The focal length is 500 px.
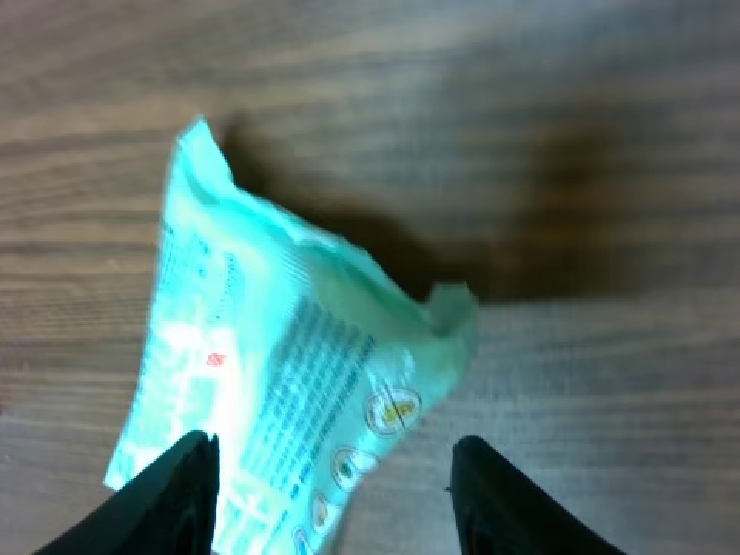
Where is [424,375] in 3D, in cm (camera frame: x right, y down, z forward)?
(1.2, 2.1, 10.9)

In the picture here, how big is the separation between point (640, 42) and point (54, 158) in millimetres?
150

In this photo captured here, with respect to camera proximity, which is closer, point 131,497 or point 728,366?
point 131,497

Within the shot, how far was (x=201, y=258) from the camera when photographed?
0.12 m

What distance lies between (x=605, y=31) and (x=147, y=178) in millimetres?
114

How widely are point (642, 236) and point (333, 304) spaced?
68 mm

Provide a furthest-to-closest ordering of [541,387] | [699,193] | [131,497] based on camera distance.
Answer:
[541,387]
[699,193]
[131,497]

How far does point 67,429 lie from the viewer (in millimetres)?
174

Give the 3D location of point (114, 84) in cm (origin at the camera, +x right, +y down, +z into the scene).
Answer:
(-6.7, -5.1, 12.7)

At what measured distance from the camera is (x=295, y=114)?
0.12m

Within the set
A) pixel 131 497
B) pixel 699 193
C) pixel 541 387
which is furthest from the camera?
pixel 541 387

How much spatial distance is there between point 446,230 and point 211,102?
0.218 feet

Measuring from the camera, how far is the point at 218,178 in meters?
0.12

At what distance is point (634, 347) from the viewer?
4.64 inches

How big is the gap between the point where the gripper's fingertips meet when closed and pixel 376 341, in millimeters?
25

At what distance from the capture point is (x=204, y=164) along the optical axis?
12.3 centimetres

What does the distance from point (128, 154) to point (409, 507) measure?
12.9 centimetres

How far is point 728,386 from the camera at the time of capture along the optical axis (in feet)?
0.38

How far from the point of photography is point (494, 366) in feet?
0.42

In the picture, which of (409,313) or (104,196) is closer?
(409,313)

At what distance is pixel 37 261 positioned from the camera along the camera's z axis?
153 millimetres

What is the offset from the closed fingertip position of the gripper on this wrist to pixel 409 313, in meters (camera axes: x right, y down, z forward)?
(0.015, -0.026, 0.018)

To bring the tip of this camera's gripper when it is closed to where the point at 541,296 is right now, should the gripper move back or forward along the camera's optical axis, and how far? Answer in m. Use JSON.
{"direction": "forward", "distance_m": 0.025}

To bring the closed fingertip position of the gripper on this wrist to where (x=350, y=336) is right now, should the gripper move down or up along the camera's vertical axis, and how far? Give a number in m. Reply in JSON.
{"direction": "up", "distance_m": 0.022}

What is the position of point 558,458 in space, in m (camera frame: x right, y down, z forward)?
(0.048, 0.047, 0.132)

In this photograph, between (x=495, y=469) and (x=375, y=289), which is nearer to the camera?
(x=495, y=469)

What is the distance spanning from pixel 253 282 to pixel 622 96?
0.286 feet
